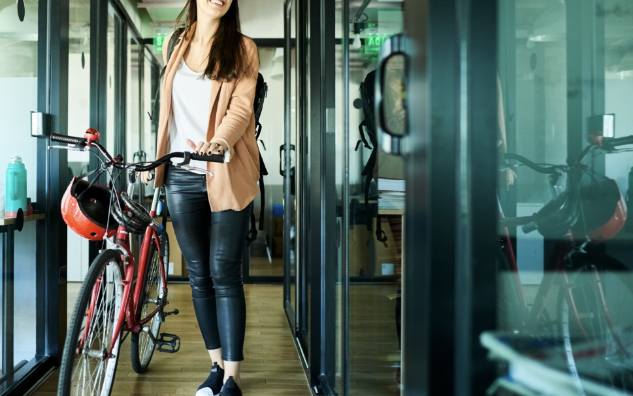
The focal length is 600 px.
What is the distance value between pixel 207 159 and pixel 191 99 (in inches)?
17.0

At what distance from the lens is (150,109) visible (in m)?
5.72

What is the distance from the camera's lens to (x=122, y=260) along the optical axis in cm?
184

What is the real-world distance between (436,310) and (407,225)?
137 mm

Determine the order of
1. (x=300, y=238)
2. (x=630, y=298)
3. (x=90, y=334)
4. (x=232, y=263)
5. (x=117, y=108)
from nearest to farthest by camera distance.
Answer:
1. (x=630, y=298)
2. (x=90, y=334)
3. (x=232, y=263)
4. (x=300, y=238)
5. (x=117, y=108)

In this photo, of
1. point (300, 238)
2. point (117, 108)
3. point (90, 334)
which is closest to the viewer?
point (90, 334)

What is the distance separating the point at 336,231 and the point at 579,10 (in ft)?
4.53

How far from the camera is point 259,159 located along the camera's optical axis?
2.29 m

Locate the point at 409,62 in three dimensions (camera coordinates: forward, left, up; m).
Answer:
(0.83, -0.13, 0.19)

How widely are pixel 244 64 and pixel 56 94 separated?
3.15 ft

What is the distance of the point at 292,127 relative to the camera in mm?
4117

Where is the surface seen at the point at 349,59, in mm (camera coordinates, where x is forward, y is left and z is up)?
(1740, -91, 399)

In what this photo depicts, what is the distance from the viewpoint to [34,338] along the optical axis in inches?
95.8

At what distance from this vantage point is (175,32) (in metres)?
2.23

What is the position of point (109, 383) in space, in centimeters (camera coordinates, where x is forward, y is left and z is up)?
(181, 64, -57)

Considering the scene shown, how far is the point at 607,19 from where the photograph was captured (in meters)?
0.68

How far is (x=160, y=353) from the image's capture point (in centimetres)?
284

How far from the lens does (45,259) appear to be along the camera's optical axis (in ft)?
8.22

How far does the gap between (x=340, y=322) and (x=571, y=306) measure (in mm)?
1271

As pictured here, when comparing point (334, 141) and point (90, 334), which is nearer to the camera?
point (90, 334)

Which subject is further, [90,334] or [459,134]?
[90,334]

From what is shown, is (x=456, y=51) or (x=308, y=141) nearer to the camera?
(x=456, y=51)

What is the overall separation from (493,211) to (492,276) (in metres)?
0.08
